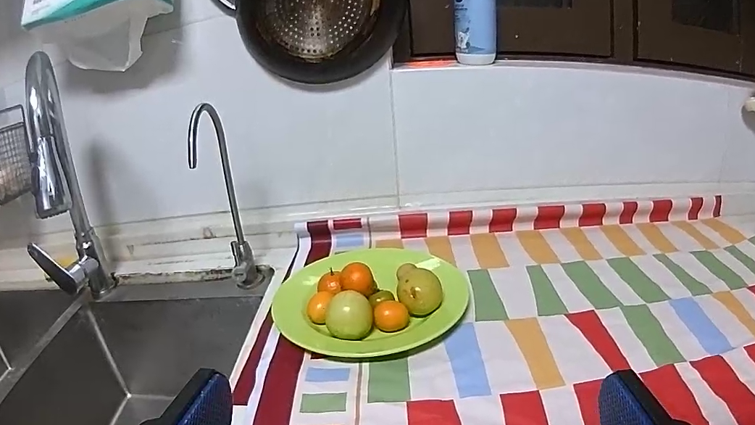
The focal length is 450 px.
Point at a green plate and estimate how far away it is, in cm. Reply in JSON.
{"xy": [445, 323], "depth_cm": 43.9}
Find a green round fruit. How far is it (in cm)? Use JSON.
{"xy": [348, 315], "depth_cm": 43.1}
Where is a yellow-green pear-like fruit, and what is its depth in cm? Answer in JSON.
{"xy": [419, 290], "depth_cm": 45.9}
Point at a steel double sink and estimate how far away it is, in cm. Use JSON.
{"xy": [51, 370], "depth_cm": 42.3}
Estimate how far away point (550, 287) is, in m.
0.523
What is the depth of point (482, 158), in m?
0.649
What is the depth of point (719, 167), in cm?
67.2
